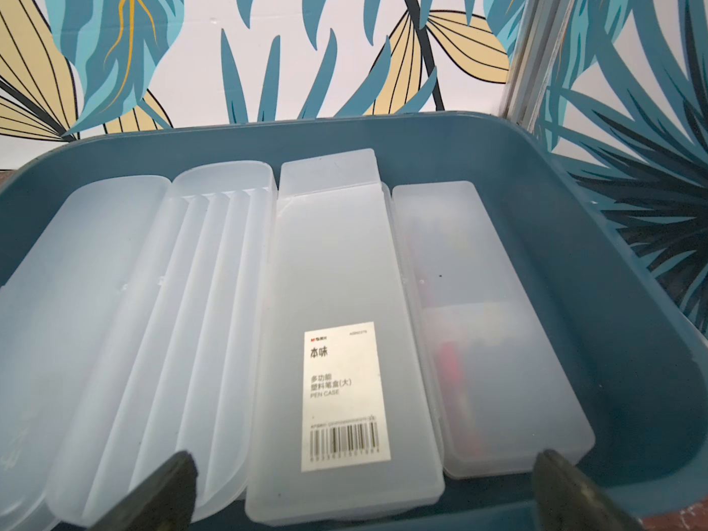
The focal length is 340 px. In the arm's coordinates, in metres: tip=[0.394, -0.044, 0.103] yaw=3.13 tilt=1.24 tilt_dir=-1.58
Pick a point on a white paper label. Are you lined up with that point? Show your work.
White paper label: at (345, 422)
Where the gripper would land if lowered vertically: (365, 498)
Gap right in the image ≈ -0.007 m
Gap up in the image ≈ 0.024 m
Image right, in the arm's axes = (cos(yaw), sin(yaw)) = (cos(3.13), sin(3.13)) = (-1.000, 0.012)
Image up, in the arm's axes = (-sin(yaw), cos(yaw)) = (-0.012, -1.000)
Move = gap right × image right + gap up × image up = -0.007 × (-1.000, 0.012) + 0.024 × (-0.012, -1.000) = (0.007, -0.024) m
New position = tip + move = (0.394, -0.044) + (0.007, -0.024) = (0.401, -0.068) m
Length of the move = √(0.007² + (-0.024)²) = 0.025 m
Lined up (within 0.02 m)? 0.025 ≥ 0.02, so no
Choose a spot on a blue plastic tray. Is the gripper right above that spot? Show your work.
Blue plastic tray: at (648, 382)
Where the gripper would land if lowered vertically: (365, 498)
Gap right in the image ≈ 0.123 m
Gap up in the image ≈ 0.042 m
Image right, in the arm's axes = (cos(yaw), sin(yaw)) = (cos(3.13), sin(3.13)) = (-1.000, 0.012)
Image up, in the arm's axes = (-sin(yaw), cos(yaw)) = (-0.012, -1.000)
Move = gap right × image right + gap up × image up = 0.123 × (-1.000, 0.012) + 0.042 × (-0.012, -1.000) = (-0.124, -0.041) m
New position = tip + move = (0.394, -0.044) + (-0.124, -0.041) = (0.270, -0.085) m
Length of the move = √((-0.124)² + (-0.041)²) = 0.131 m
Lined up (within 0.02 m)? 0.131 ≥ 0.02, so no
